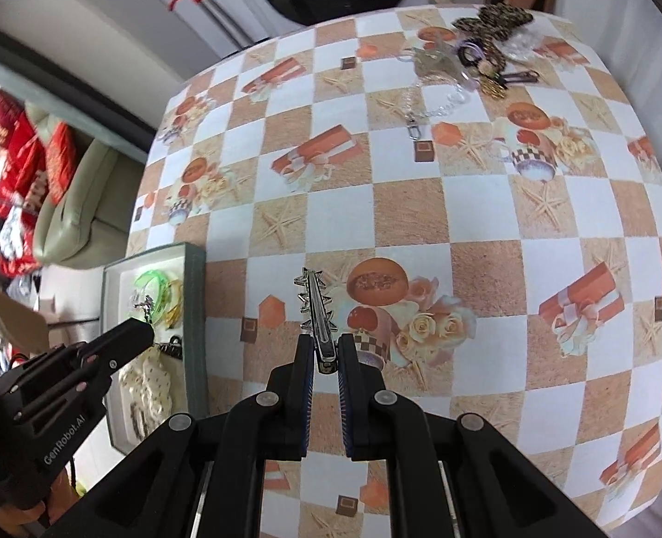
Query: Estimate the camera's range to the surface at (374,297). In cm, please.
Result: 24.1 centimetres
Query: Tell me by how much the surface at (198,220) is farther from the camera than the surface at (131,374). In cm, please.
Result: 7.0 centimetres
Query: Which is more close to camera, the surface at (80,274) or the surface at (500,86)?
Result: the surface at (500,86)
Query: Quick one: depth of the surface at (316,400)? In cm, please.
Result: 23.8 centimetres
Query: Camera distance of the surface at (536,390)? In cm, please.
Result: 17.6 centimetres
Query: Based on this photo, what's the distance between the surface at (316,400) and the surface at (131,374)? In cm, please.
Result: 22.7 centimetres
